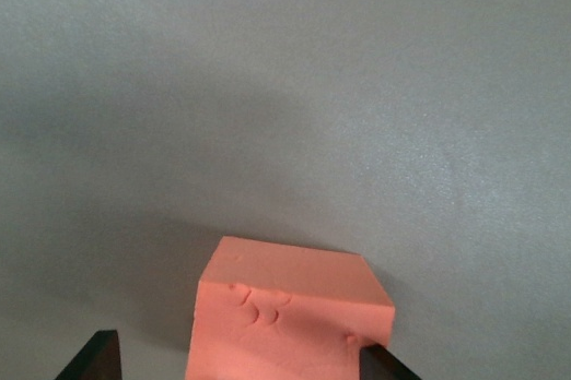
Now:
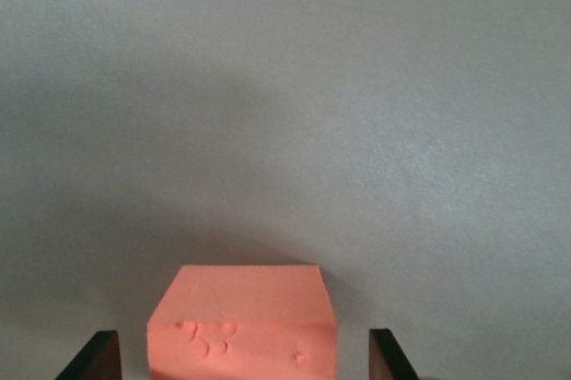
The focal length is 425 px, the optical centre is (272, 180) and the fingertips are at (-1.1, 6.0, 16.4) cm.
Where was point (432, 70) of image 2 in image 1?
[479, 51]
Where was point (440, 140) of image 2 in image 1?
[487, 124]
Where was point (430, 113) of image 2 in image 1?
[477, 95]
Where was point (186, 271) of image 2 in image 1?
[228, 241]
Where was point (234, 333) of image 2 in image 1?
[287, 302]
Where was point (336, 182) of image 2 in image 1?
[376, 166]
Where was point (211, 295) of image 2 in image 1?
[259, 265]
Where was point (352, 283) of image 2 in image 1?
[392, 272]
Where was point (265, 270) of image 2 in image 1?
[308, 251]
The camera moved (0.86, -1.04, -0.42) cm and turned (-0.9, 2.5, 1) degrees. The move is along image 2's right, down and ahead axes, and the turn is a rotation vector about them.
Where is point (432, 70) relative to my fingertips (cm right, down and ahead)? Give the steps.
Match in image 1: (479, 51)
Lens distortion: small
Corrected for the turn = (479, 51) rotated by (0.9, -2.5, -1) degrees = (455, 43)
Parallax in y = 43 - 70 = -27 px
Pixels from centre = 43 - 180 = -137 px
Depth = (focal length * move down - pixels from centre * move ahead) / parallax = (425 * (-1.04) - (-137) * (-0.42)) / (-27) = (-442 - 57.54) / (-27) = -499.54 / (-27) = 18.5 cm
Right of the camera = (x - centre x) * depth / focal length = (432 - 272) * 18.5 / 425 = 7.0 cm
Down from the camera = (y - centre y) * depth / focal length = (70 - 180) * 18.5 / 425 = -4.8 cm
Offset = (right, down, depth) - fingertips = (7.0, -4.8, 18.5) - (-1.1, 6.0, 16.4) = (8.1, -10.8, 2.1) cm
Is that point where the fingertips would close? no
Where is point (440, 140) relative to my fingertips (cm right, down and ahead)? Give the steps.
Match in image 1: (487, 124)
Lens distortion: small
Corrected for the turn = (487, 124) rotated by (0.9, -2.5, -1) degrees = (464, 115)
Parallax in y = 115 - 140 = -25 px
Pixels from centre = 115 - 180 = -65 px
Depth = (focal length * move down - pixels from centre * move ahead) / parallax = (425 * (-1.04) - (-65) * (-0.42)) / (-25) = (-442 - 27.3) / (-25) = -469.3 / (-25) = 18.8 cm
Right of the camera = (x - centre x) * depth / focal length = (440 - 272) * 18.8 / 425 = 7.4 cm
Down from the camera = (y - centre y) * depth / focal length = (140 - 180) * 18.8 / 425 = -1.8 cm
Offset = (right, down, depth) - fingertips = (7.4, -1.8, 18.8) - (-1.1, 6.0, 16.4) = (8.5, -7.8, 2.4) cm
Is that point where the fingertips would close? no
